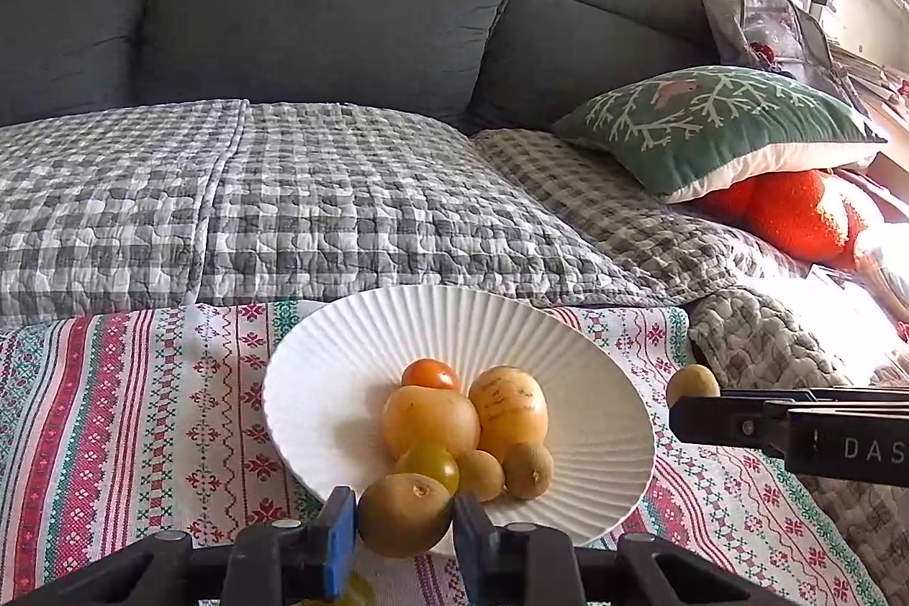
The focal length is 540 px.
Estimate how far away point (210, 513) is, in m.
0.241
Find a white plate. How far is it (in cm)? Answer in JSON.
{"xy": [599, 390], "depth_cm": 30.9}
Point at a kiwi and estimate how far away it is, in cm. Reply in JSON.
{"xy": [405, 514], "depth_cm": 14.0}
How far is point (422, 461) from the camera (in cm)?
23.4
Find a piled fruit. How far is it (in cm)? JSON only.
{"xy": [463, 419], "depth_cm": 25.7}
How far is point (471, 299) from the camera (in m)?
0.359
